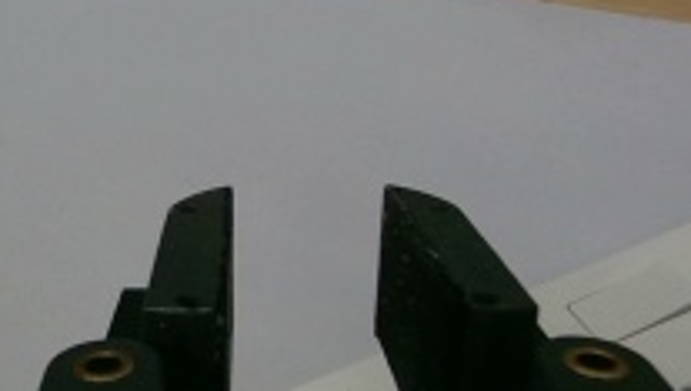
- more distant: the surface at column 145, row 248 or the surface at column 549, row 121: The surface at column 549, row 121
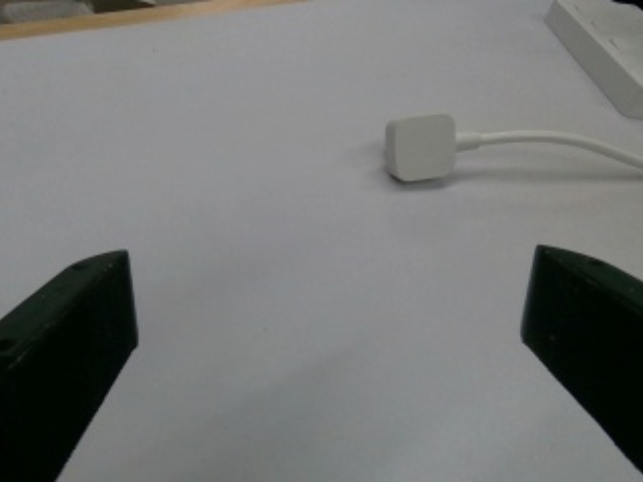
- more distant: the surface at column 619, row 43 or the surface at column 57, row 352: The surface at column 619, row 43
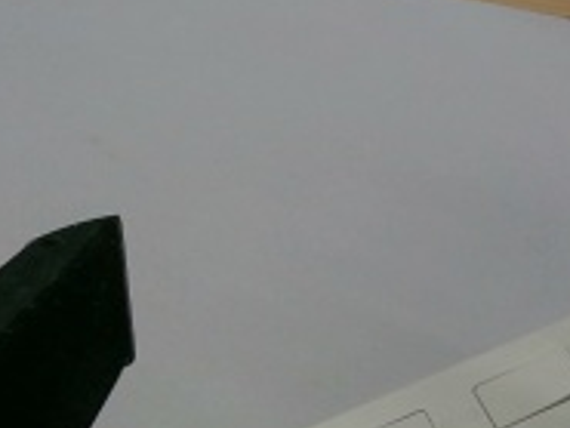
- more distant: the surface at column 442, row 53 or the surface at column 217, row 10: The surface at column 217, row 10
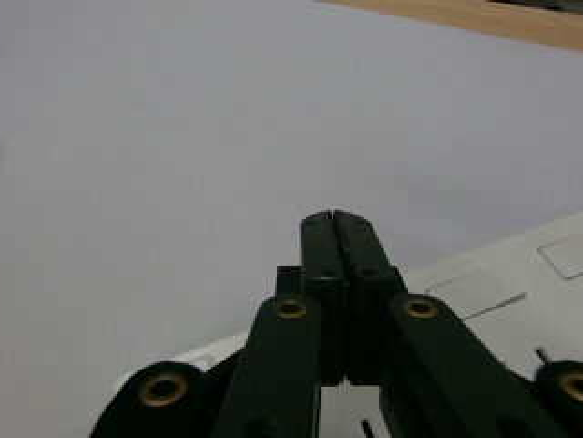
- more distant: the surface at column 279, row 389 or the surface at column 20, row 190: The surface at column 20, row 190
